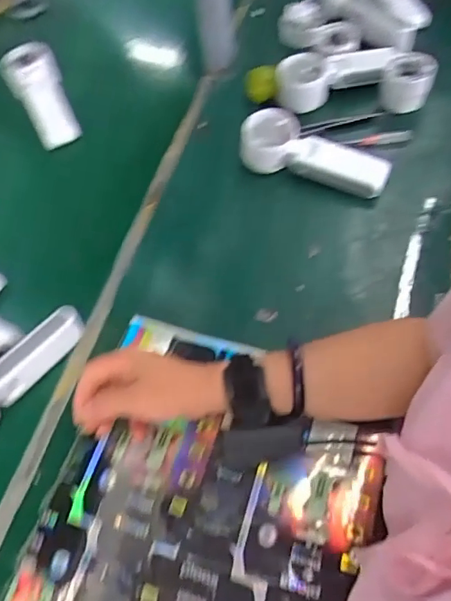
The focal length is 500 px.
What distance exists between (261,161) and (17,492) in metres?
0.426

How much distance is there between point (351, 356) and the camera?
427 millimetres

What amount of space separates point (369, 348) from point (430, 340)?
0.048 metres

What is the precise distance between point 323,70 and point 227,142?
0.147m

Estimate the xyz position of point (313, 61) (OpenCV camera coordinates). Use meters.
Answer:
(0.109, -0.294, 0.620)

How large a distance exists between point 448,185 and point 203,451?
0.411m

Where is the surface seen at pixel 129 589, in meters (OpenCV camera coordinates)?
(-0.078, 0.234, 0.408)

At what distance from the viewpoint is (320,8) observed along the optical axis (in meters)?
0.693

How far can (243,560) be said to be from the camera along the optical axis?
0.412 m

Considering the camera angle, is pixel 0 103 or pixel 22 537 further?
pixel 0 103

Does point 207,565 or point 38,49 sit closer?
point 207,565

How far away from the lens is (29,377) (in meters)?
0.500

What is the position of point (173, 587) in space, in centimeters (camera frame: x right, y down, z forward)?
(-4.2, 23.2, 40.6)

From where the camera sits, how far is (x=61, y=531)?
0.427m

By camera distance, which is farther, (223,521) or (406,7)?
(406,7)

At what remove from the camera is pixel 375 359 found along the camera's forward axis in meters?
0.421

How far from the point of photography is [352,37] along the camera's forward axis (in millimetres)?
651

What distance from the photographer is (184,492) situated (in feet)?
1.445

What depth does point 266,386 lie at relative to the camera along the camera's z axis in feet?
1.389

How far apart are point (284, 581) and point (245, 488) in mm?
77

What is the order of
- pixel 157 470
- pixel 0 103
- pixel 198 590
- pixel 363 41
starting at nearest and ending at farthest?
pixel 198 590, pixel 157 470, pixel 363 41, pixel 0 103

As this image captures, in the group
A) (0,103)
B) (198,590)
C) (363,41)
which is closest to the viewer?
(198,590)
